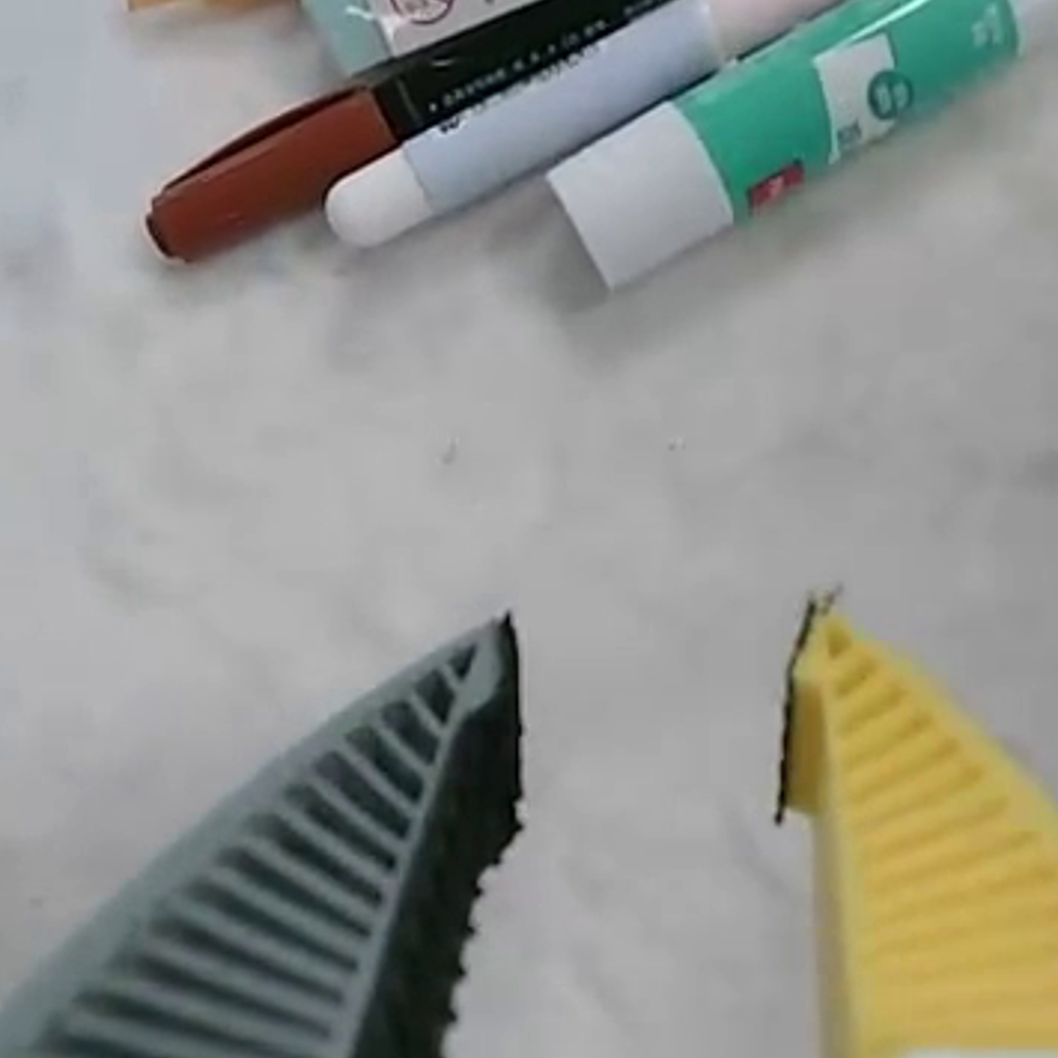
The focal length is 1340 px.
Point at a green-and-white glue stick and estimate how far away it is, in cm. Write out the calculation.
Pixel: (716, 153)
Edge pixels: (796, 34), (859, 145)
Size in pixels = √((859 − 796)² + (145 − 34)²) = 128 px
True size ≈ 1.9 cm
Distance from the camera = focal length × true size / size in pixels = 1340 × 1.9 / 128 = 19.9 cm
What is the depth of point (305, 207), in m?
0.22
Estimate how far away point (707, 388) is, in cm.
20.5
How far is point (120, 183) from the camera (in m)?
0.23
